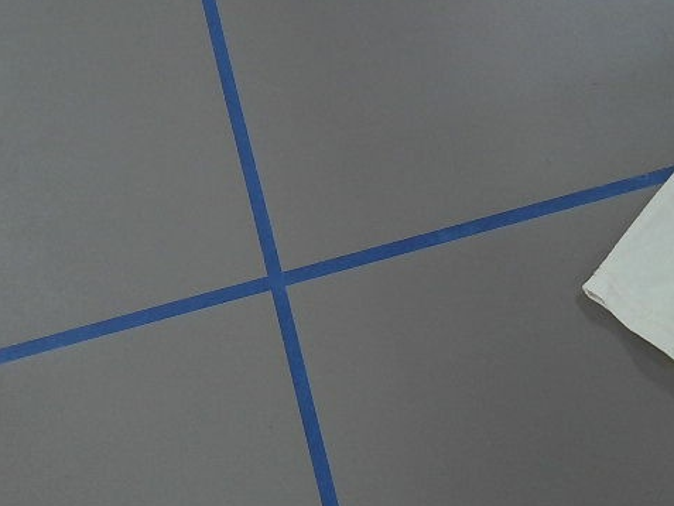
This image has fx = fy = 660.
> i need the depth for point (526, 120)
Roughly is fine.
Approx. 18in
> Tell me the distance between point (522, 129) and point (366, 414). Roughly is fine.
Approx. 9in
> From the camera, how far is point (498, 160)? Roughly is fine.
Approx. 18in
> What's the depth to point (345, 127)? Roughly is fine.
Approx. 19in
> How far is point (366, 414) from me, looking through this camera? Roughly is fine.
Approx. 17in
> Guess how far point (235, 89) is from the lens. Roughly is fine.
Approx. 19in
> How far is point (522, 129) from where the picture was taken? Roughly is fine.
Approx. 18in
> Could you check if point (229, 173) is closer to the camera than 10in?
No
